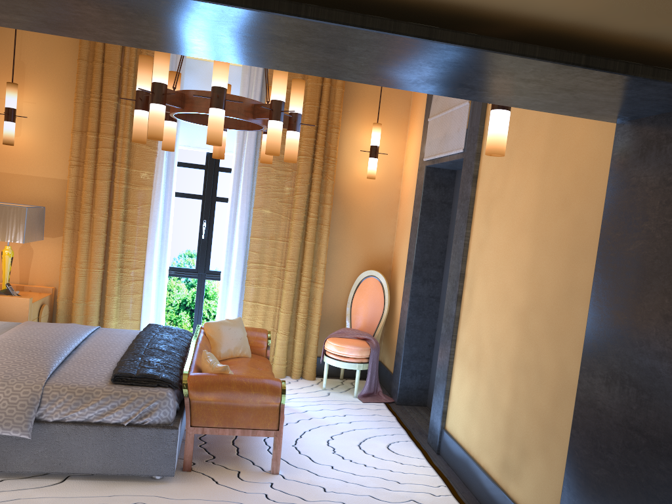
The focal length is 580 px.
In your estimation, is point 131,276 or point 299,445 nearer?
point 299,445

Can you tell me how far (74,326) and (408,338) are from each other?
2764 millimetres

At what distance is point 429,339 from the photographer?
528cm

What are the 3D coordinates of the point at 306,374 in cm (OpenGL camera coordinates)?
(-29, -108, -573)

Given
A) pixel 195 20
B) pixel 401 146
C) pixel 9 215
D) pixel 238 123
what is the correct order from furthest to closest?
pixel 401 146
pixel 9 215
pixel 238 123
pixel 195 20

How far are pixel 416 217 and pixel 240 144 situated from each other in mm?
1798

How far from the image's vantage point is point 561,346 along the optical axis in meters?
2.88

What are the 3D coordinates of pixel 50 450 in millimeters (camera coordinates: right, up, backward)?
(-1563, -1021, -3189)

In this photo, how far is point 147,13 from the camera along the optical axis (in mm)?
1566

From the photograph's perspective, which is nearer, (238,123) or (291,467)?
(291,467)

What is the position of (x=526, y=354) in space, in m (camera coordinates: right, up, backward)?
(1.05, -0.50, -3.20)

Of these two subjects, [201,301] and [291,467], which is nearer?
[291,467]

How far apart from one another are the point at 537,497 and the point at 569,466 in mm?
714

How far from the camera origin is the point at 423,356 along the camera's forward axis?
528cm

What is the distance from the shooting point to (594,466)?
2.21 m

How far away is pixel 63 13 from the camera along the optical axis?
65.0 inches

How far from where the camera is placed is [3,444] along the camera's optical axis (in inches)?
124

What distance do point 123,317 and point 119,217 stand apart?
0.93 meters

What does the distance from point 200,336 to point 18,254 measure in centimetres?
217

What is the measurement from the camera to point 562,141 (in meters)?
3.05

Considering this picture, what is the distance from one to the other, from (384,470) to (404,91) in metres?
3.70

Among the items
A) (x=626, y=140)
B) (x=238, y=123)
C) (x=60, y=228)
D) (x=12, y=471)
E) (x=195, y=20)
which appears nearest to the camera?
(x=195, y=20)

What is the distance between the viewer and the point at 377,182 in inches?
231
